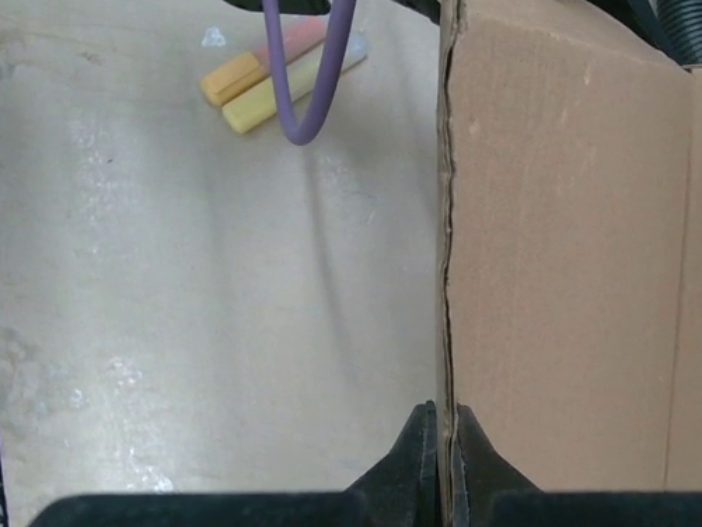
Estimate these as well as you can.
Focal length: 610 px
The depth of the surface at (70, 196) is 475mm.
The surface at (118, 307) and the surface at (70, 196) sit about 86mm from each other.
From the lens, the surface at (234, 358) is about 462mm away.
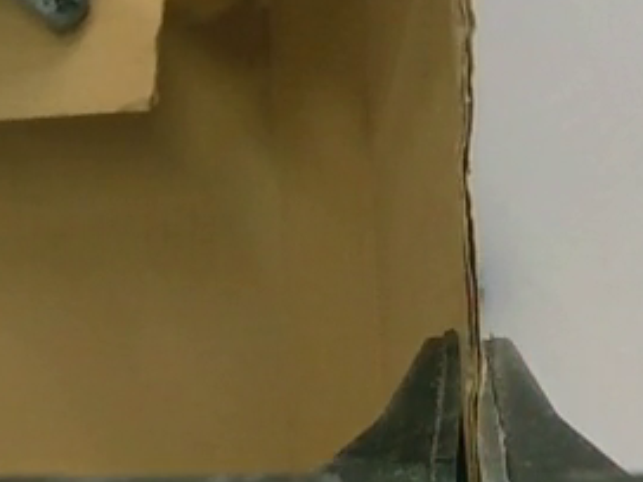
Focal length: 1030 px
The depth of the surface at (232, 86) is 374mm.
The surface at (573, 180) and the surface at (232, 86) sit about 322mm from each other.
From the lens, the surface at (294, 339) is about 383mm away.
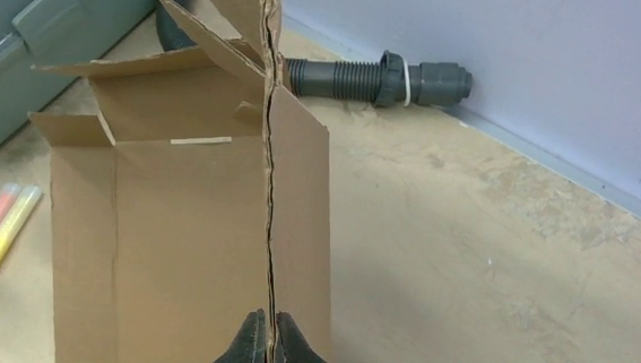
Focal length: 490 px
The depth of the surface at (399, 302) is 498mm.
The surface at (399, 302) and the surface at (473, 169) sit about 190mm from each other.
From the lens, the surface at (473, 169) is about 590mm away.
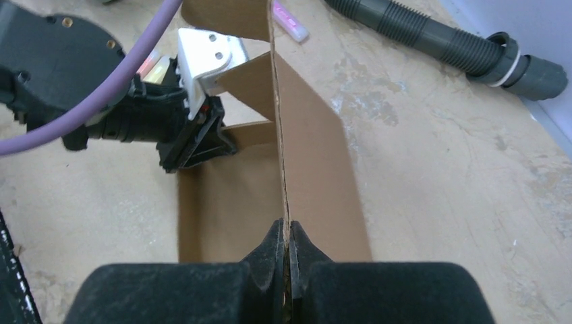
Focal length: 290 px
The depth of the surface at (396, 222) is 384mm.
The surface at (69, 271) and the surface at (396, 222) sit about 422mm from each other.
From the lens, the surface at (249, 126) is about 348mm away.
